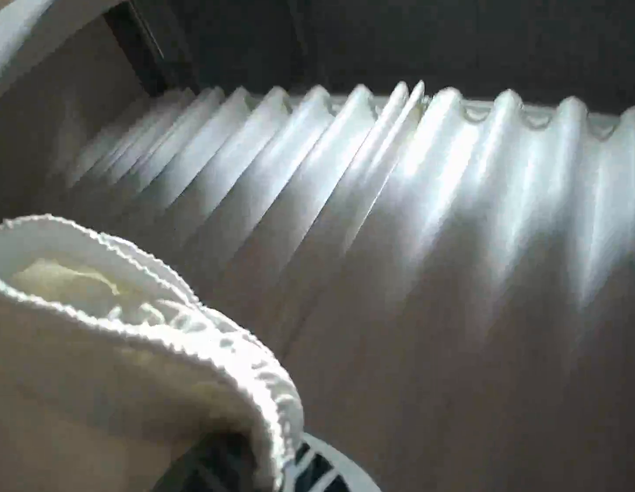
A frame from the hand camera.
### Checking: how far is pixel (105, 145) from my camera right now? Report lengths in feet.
Approximately 6.8 feet.

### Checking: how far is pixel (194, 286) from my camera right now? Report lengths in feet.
Approximately 4.2 feet.

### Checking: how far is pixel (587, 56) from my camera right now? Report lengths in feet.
Approximately 8.0 feet.

